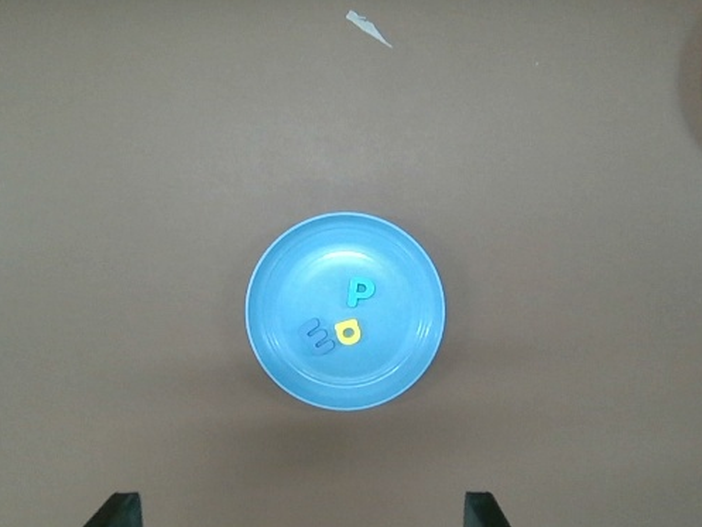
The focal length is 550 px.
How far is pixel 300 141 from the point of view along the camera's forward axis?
1.826 feet

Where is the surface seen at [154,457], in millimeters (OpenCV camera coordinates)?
(-208, 205, 562)

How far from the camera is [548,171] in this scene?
564 mm

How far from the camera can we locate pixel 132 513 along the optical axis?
0.456ft

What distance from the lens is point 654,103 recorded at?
22.22 inches

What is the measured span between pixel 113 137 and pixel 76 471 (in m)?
0.352

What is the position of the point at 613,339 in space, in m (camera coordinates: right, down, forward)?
(0.274, 0.080, 0.571)

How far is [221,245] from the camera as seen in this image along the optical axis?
55.8 cm

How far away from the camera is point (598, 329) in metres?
0.571

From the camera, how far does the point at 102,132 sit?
21.69 inches

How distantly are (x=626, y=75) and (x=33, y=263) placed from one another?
631mm

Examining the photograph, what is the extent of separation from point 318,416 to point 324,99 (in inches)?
12.72

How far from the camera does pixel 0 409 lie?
557 mm

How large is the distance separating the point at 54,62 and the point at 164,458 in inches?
16.45

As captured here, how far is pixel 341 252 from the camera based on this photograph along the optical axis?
1.821ft

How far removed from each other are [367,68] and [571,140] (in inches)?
8.54

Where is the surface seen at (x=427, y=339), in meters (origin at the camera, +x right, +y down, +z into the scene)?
(0.076, 0.077, 0.547)

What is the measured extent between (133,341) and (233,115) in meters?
0.253
